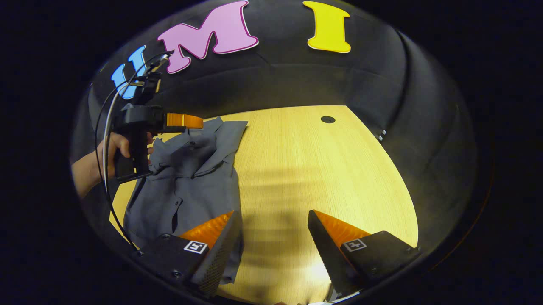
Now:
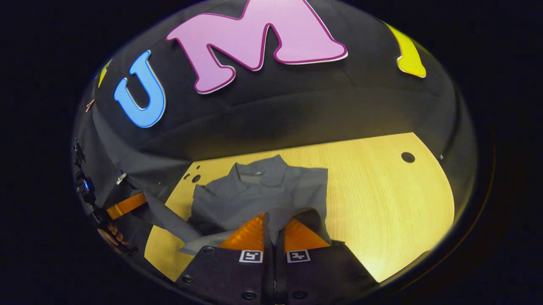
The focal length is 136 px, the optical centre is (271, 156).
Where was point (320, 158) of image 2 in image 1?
[249, 119]
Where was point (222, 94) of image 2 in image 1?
[181, 74]
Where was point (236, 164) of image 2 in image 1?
hidden
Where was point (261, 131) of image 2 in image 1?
[206, 99]
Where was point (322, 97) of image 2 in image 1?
[245, 72]
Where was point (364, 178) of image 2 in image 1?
[277, 130]
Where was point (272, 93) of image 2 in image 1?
[212, 72]
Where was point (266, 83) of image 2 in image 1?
[208, 66]
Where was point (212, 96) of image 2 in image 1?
[175, 75]
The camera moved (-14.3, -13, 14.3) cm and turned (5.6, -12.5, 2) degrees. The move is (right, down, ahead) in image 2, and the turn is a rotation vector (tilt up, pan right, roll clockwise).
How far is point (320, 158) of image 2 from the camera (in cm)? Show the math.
Match in image 1: (249, 119)
Lens distortion: too large to triangulate
Depth ≈ 43.2 cm
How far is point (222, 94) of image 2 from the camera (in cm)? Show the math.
Match in image 1: (181, 74)
Lens distortion: too large to triangulate
Depth ≈ 29.3 cm
